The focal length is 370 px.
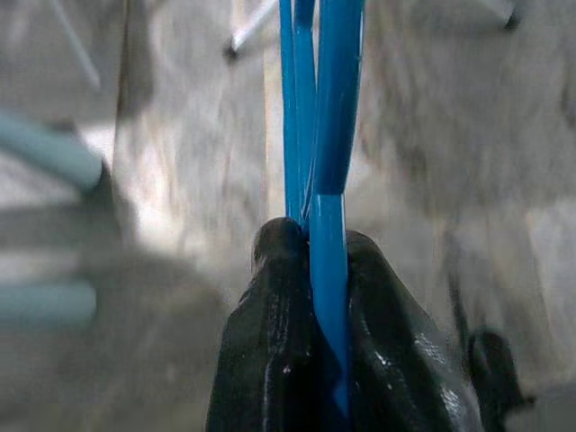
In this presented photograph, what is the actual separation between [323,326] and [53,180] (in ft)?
2.658

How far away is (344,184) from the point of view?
7.2 cm

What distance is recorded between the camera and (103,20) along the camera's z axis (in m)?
0.807

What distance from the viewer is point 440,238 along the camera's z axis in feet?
2.183

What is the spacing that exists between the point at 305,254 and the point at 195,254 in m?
0.619

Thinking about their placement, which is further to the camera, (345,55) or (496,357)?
(496,357)

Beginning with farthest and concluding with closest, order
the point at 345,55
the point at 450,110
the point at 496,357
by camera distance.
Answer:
the point at 450,110
the point at 496,357
the point at 345,55

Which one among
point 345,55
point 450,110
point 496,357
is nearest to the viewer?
point 345,55

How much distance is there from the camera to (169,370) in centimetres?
62.4

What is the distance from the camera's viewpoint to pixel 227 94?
74.0 cm

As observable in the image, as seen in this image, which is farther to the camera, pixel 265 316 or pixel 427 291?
pixel 427 291

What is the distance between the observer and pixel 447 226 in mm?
671

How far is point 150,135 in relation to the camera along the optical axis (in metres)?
0.728

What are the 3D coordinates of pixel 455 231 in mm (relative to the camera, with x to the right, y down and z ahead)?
(304, 31, 668)

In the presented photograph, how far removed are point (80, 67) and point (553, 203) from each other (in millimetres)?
993

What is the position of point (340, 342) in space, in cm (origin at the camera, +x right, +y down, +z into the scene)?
(0.9, 2.2, 6.3)

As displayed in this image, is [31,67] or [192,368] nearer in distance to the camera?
[192,368]

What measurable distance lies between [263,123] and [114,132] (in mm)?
302

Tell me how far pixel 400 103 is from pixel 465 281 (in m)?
0.364

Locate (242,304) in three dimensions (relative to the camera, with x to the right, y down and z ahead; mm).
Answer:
(-9, 16, 67)

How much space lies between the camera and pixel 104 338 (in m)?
0.640

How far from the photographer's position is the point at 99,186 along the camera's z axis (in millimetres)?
709

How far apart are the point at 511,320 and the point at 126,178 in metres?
0.754
